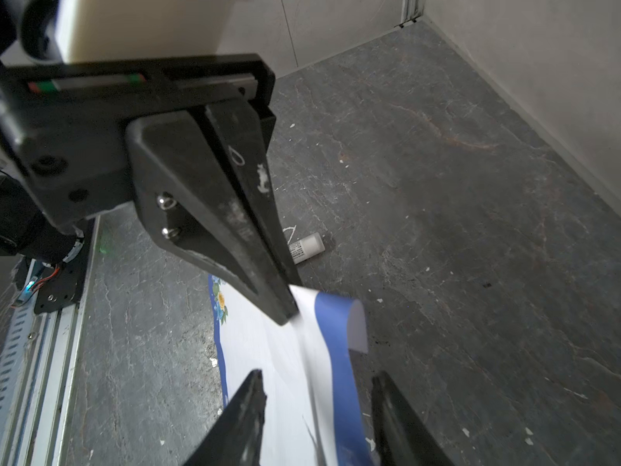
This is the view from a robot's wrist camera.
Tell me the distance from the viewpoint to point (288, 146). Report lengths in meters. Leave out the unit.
0.462
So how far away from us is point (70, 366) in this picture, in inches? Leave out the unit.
14.5
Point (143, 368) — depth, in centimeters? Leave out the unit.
34.4
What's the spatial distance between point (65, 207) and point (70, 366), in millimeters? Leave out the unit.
404
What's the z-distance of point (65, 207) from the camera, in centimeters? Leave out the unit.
9.9
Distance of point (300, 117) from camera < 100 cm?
yes
